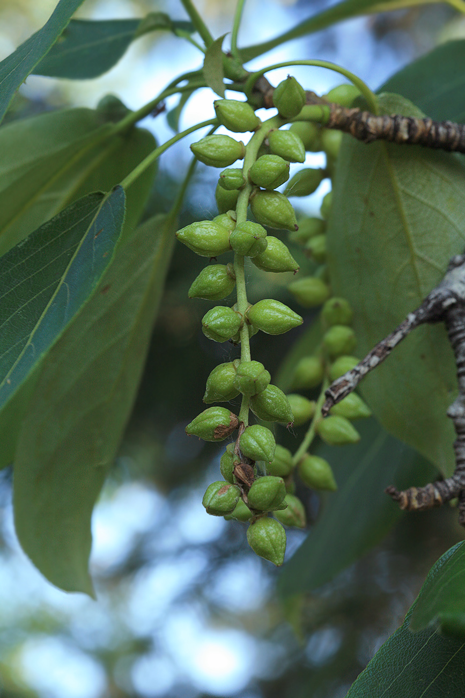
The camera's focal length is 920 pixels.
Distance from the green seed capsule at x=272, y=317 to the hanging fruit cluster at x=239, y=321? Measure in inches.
0.2 inches

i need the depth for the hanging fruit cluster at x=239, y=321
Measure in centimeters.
14.7 centimeters

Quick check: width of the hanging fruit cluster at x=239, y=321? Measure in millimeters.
25 millimeters

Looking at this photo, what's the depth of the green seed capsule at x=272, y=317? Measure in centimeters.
14.7 centimeters

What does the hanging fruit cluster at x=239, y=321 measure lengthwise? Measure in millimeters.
80 millimeters

